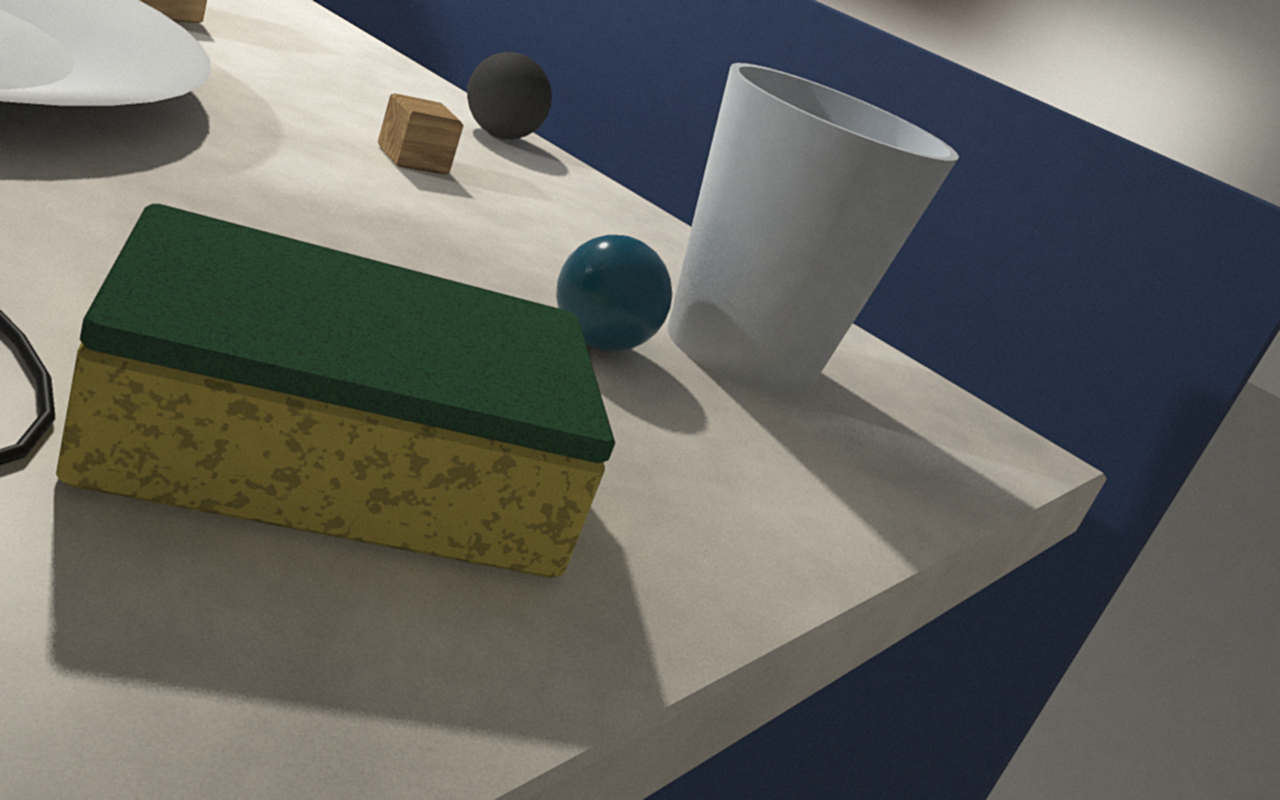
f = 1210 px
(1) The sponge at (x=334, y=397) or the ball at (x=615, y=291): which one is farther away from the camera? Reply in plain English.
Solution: The ball sits farther back.
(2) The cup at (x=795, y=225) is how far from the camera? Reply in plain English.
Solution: Depth: 405 mm.
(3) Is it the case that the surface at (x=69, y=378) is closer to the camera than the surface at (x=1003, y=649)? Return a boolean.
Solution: true
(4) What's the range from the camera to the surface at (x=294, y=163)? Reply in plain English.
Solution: Somewhere near 479 mm.
